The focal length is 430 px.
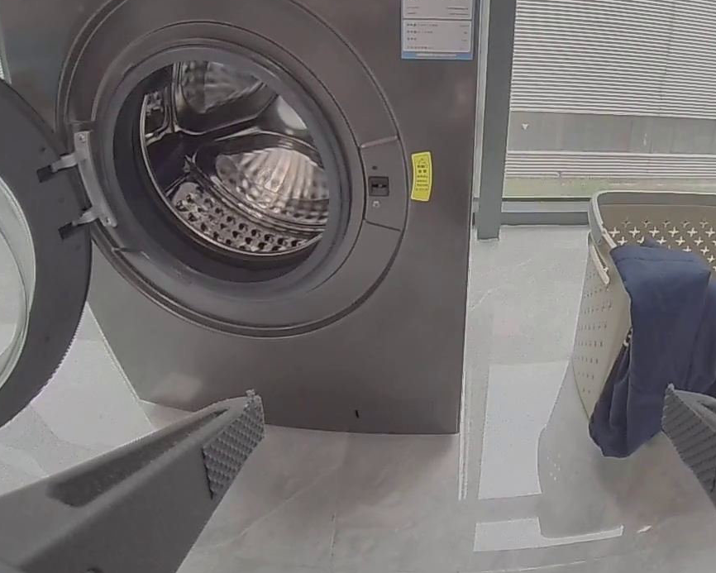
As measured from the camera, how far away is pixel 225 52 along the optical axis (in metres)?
0.39

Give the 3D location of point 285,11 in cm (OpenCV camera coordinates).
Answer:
(-7.8, -24.8, 34.9)

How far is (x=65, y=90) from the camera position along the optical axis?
44.9cm

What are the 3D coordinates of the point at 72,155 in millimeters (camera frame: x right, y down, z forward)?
(-365, -143, 489)

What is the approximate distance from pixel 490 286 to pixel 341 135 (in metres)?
0.71

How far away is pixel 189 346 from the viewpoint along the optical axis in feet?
2.20

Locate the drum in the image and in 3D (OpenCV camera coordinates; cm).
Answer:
(230, 174), at (-17.4, -14.3, 56.4)

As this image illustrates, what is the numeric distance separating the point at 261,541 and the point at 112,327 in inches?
15.69

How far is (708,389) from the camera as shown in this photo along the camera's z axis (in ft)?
1.54

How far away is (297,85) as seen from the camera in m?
0.40

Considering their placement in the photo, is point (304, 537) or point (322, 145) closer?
point (322, 145)

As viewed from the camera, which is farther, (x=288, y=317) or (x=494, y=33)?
(x=494, y=33)

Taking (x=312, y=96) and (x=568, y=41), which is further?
(x=568, y=41)

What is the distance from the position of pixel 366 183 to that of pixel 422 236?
85mm

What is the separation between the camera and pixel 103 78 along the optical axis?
1.416ft

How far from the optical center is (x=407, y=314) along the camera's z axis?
0.55 meters

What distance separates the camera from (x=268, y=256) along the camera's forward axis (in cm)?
61.4

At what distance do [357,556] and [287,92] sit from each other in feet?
1.99
